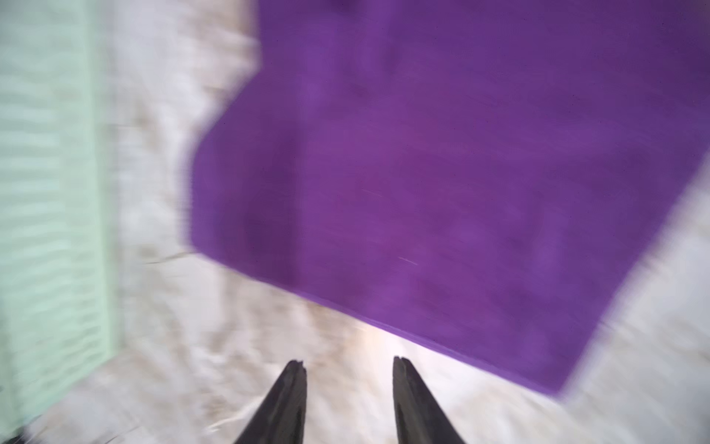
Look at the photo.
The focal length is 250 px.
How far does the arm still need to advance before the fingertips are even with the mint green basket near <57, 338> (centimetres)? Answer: 8.0
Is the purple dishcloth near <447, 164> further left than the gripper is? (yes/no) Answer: no
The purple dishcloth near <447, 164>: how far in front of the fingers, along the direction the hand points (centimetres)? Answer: 8.0
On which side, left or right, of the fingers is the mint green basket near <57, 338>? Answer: left
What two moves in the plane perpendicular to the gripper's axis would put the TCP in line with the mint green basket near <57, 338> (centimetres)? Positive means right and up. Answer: (-24.0, -7.8)
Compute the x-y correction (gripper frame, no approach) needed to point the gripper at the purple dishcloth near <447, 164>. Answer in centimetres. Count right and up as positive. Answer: (5.5, 5.5)
